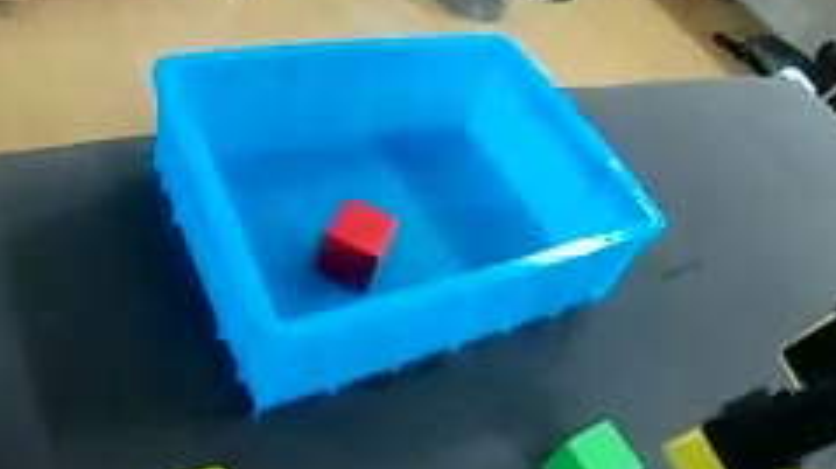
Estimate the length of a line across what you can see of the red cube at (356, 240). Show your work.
Physical size ≈ 4.2 cm
Edge pixels: (336, 282), (373, 207)
Size in the image = √((373 - 336)² + (282 - 207)²) = 84 px
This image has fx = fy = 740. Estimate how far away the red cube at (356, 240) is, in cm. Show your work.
Depth = focal length · physical size / size in the image = 740 · 4.2 / 84 = 37.0 cm
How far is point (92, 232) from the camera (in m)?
0.329
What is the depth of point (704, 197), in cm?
55.4
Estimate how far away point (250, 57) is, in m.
0.347
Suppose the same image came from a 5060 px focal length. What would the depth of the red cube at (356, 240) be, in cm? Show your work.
Depth = focal length · physical size / size in the image = 5060 · 4.2 / 84 = 253.0 cm
